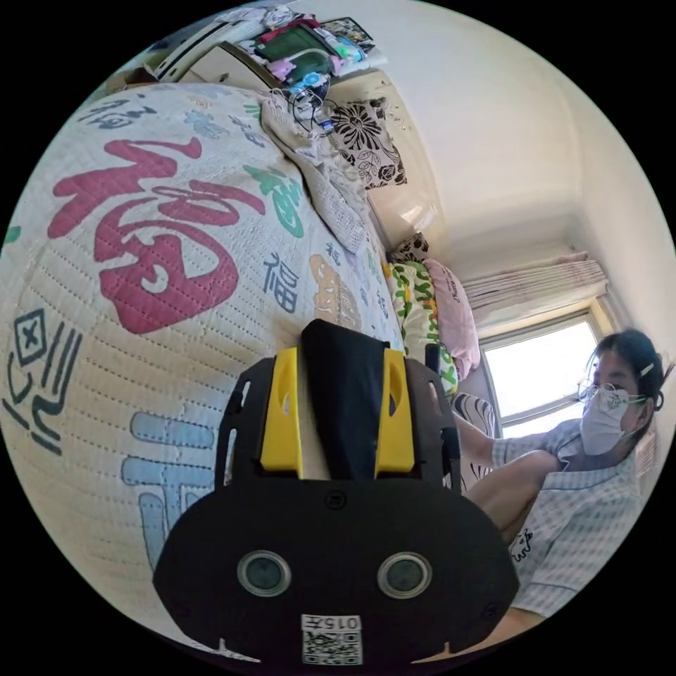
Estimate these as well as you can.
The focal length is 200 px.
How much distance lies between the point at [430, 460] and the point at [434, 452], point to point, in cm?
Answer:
Best guess: 0.4 centimeters.
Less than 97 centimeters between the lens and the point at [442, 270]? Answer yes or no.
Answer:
No
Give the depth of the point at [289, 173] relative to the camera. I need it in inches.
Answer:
It's 11.8 inches away.
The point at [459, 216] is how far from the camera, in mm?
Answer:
About 1403 millimeters.
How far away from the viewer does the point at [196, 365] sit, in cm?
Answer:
11.5 centimeters from the camera.
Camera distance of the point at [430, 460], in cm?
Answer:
6.0 centimeters, roughly.
